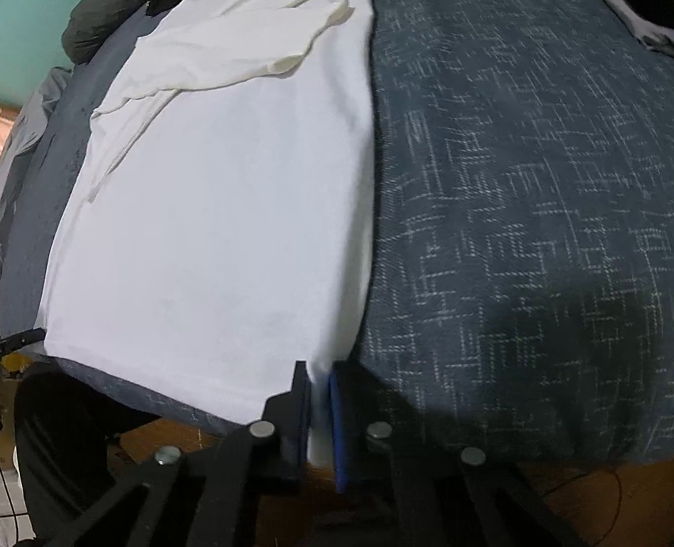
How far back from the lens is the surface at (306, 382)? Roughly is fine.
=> Approx. 12 centimetres.
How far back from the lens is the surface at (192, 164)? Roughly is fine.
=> Approx. 23 centimetres.
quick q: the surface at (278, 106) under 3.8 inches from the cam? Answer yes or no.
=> No.
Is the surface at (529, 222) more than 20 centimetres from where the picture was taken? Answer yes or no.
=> No.
